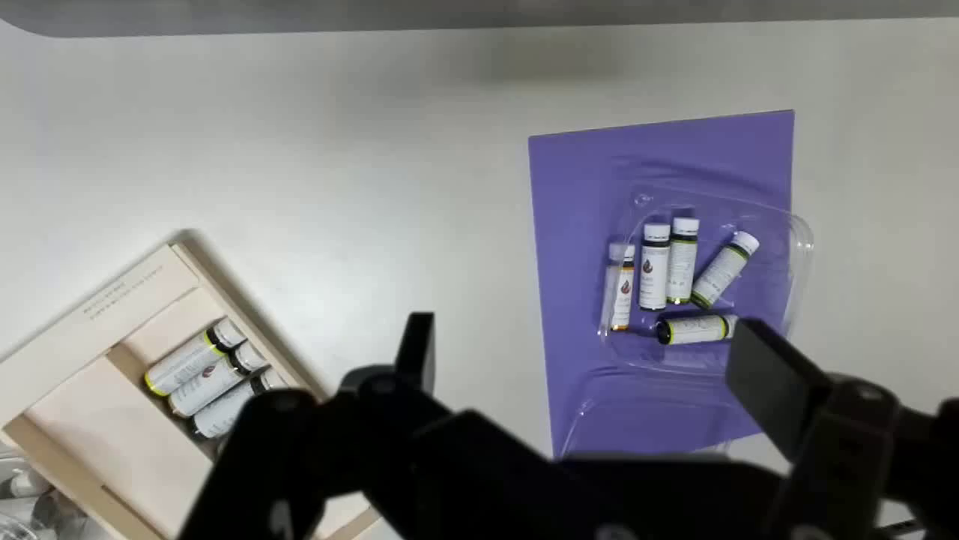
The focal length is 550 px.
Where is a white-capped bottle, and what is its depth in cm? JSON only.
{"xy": [211, 343], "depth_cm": 41.8}
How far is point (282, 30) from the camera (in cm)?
40.0
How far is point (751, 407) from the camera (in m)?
0.147
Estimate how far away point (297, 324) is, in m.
0.449
